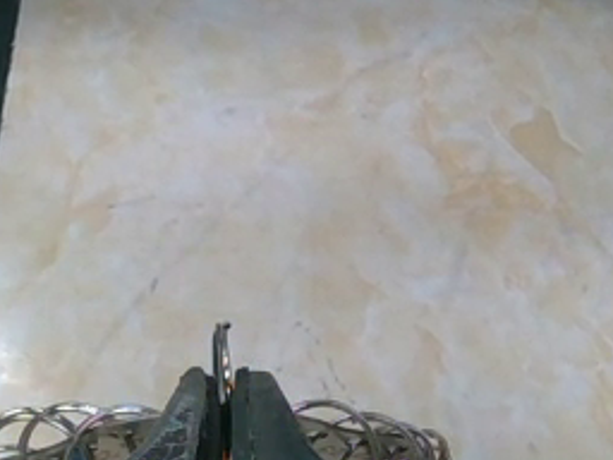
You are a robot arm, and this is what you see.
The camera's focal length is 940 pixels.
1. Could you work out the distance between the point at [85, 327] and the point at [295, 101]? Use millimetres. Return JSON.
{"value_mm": 146}
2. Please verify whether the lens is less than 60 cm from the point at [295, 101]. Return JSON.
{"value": true}
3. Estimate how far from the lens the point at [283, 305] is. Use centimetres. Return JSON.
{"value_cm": 37.1}
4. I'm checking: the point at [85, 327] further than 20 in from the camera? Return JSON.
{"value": false}
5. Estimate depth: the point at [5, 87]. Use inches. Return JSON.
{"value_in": 17.1}
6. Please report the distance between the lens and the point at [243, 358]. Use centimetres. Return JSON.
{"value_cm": 35.5}
